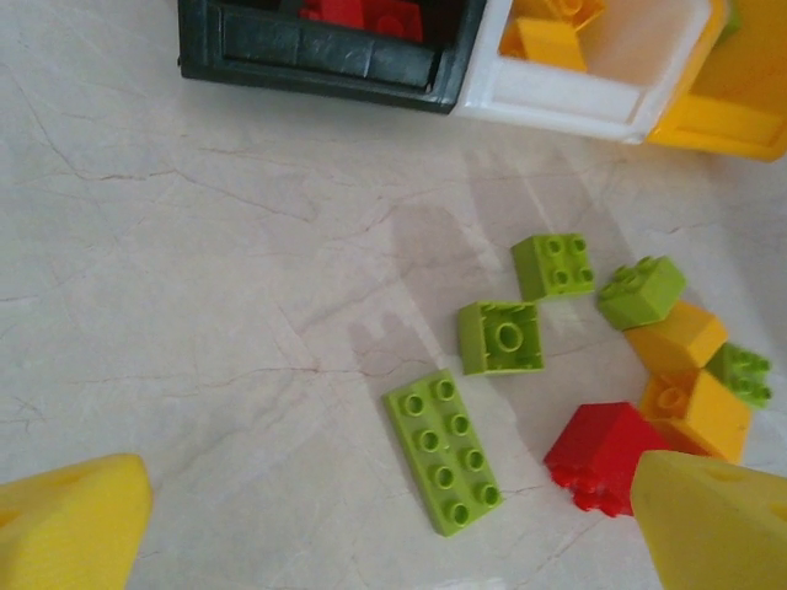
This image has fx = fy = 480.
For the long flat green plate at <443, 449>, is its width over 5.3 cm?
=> nope
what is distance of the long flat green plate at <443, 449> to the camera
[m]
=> 0.204 m
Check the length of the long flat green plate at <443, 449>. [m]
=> 0.061 m
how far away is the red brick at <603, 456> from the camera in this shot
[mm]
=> 207 mm
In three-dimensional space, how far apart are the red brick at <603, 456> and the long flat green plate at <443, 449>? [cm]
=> 7.0 cm
